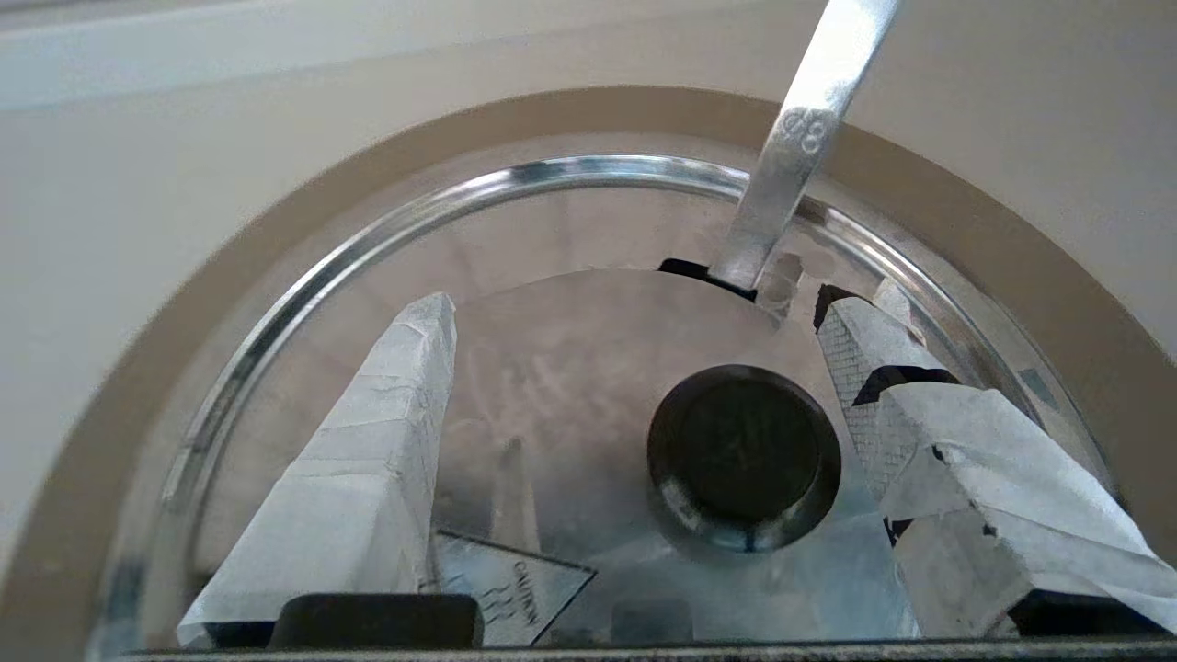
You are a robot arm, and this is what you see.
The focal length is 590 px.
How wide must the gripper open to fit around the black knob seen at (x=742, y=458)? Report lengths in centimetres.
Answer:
4.8
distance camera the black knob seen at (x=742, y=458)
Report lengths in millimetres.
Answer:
148
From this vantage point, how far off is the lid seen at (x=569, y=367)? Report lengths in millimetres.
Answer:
178
